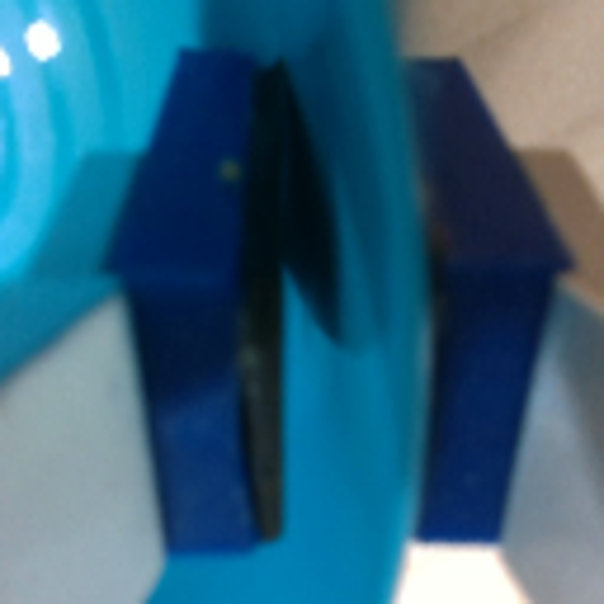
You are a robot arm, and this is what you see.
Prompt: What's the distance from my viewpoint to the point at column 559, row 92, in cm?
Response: 13.2 cm

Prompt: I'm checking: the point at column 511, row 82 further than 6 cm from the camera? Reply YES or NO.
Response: YES

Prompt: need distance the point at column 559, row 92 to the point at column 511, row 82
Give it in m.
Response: 0.010 m

